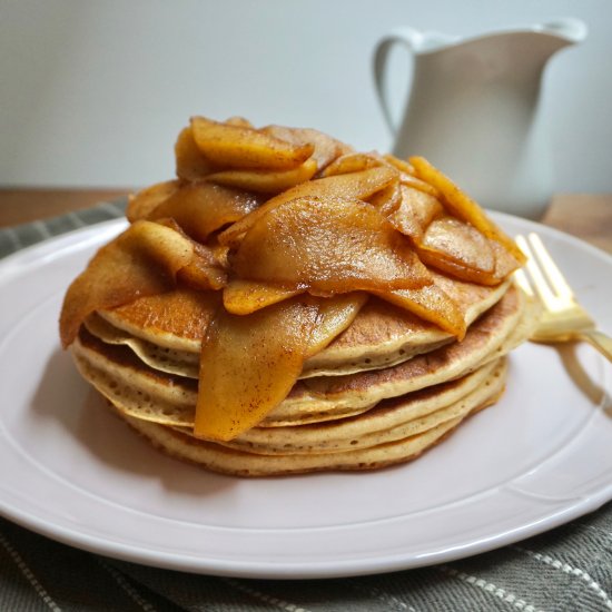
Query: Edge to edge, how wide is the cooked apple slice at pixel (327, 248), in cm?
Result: I'd estimate 2.5 centimeters.
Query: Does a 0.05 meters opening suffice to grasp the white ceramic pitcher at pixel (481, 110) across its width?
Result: no
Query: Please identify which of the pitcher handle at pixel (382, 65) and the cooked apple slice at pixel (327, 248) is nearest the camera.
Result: Pretty sure it's the cooked apple slice.
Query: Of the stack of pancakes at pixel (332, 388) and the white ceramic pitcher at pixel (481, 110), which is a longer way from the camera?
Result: The white ceramic pitcher.
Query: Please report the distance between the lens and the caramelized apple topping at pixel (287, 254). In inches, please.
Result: The caramelized apple topping at pixel (287, 254) sits about 11.9 inches away.
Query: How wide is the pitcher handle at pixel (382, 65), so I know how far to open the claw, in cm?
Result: Approximately 1.8 centimeters.
